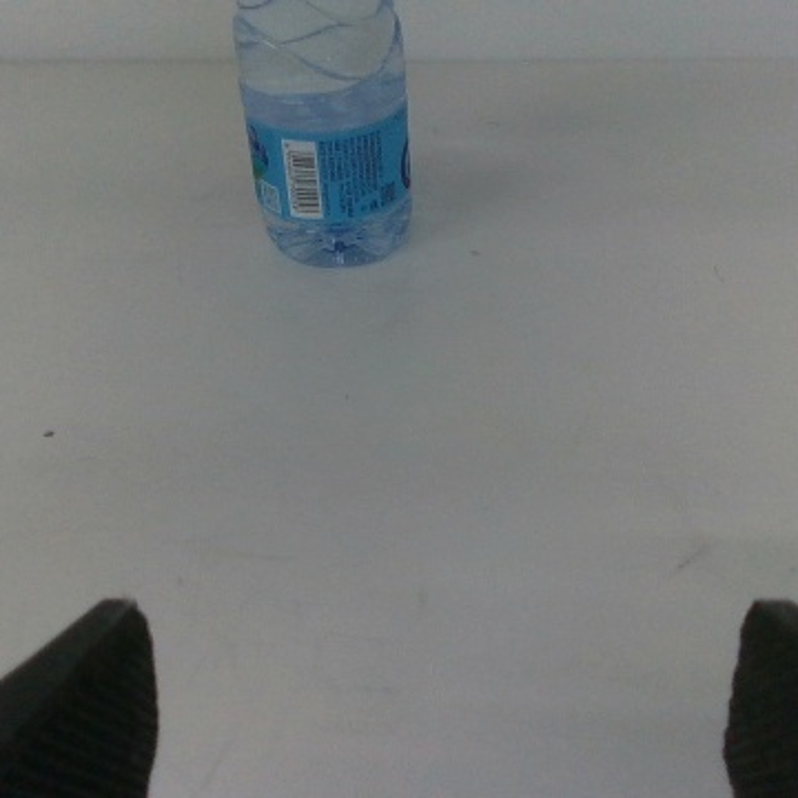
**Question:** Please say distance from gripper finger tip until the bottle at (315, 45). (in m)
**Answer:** 0.297

